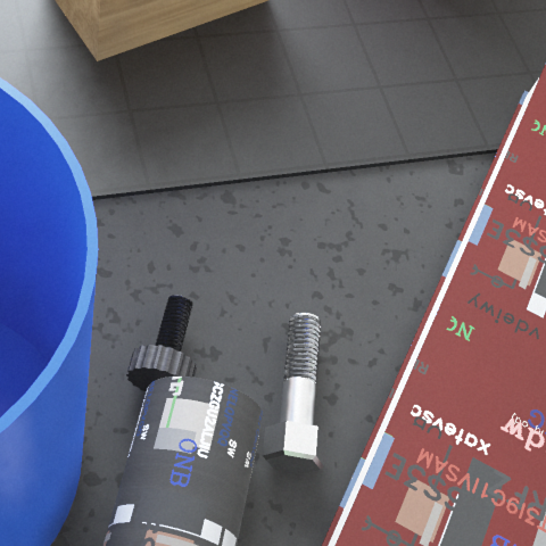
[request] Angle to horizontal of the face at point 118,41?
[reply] around 90 deg
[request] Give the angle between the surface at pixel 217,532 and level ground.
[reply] around 37 deg
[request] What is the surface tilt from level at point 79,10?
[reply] around 90 deg
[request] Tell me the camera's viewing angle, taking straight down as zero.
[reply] around 32 deg
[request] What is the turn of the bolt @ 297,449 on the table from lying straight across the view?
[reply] around 85 deg
